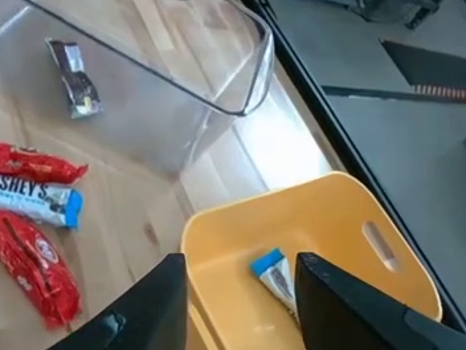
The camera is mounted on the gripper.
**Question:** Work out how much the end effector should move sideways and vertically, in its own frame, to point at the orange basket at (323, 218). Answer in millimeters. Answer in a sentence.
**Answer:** It's 92 millimeters right and 96 millimeters down in the gripper's frame.

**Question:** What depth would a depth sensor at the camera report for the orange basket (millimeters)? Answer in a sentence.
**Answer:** The picture puts the orange basket at a depth of 397 millimeters.

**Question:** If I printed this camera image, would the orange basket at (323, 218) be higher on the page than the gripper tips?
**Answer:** Yes.

